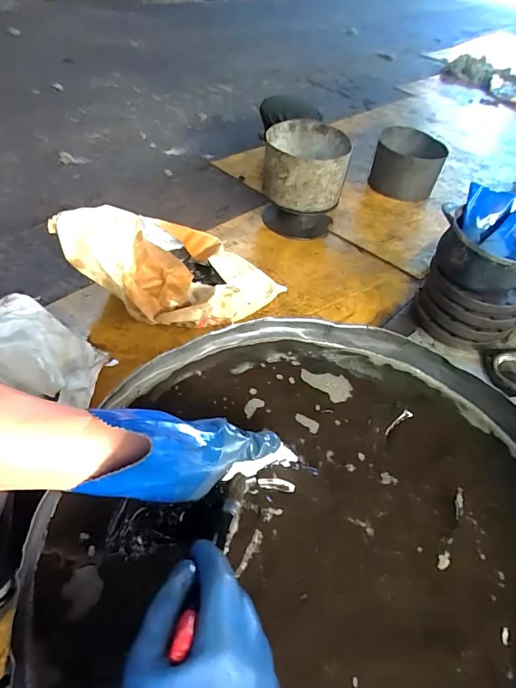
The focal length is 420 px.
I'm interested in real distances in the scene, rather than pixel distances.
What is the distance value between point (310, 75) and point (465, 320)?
6.446 ft

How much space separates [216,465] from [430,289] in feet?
2.959

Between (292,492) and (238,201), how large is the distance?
141.2cm

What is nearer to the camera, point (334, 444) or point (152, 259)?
point (334, 444)

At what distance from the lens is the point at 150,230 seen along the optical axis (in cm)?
123.1

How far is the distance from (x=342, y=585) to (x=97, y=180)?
5.697ft

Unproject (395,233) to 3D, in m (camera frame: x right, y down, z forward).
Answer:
(0.506, -0.407, 1.547)

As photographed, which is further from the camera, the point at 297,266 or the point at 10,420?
the point at 297,266

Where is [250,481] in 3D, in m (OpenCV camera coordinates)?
(-0.008, 0.153, 0.469)

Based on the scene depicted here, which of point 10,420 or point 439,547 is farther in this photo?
point 439,547

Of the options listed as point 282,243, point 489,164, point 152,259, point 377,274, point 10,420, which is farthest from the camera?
point 489,164

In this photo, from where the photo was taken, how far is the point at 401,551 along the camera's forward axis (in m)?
0.440

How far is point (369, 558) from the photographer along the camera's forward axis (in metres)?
0.431

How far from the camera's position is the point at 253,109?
219.6 centimetres

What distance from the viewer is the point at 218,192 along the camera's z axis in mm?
1703

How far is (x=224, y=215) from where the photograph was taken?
5.468 ft

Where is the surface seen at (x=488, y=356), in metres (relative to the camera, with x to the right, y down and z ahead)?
(0.611, 0.032, 1.114)

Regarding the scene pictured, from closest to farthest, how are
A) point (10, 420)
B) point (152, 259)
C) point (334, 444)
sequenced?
point (10, 420) → point (334, 444) → point (152, 259)

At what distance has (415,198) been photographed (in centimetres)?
167.8

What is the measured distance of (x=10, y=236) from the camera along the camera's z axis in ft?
4.325

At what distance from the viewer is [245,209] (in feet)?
5.378

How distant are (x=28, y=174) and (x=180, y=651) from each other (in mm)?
1840

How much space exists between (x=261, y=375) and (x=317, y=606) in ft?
0.924
